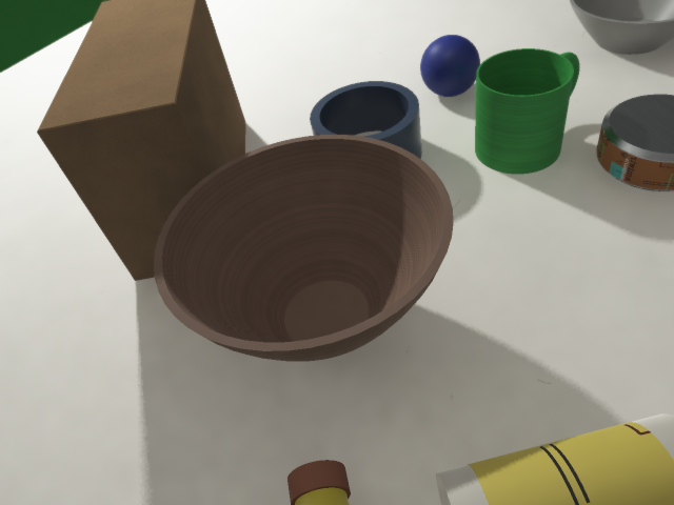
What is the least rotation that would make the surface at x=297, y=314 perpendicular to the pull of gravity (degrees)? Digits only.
0
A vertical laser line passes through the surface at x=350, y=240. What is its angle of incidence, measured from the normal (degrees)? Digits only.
55
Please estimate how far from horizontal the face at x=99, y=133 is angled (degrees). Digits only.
90
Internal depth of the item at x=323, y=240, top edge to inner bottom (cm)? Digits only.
9
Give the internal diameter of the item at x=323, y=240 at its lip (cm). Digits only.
16
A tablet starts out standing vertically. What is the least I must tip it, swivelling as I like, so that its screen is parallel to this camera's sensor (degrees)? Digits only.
46
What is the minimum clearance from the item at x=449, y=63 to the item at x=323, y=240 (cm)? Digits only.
18
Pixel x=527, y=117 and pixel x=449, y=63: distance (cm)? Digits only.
12
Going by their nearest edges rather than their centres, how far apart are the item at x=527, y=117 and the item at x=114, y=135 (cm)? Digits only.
21
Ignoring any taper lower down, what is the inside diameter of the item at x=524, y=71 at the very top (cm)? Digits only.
7
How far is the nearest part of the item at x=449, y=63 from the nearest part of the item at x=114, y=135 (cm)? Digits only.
18
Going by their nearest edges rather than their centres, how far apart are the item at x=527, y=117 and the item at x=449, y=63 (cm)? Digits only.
5
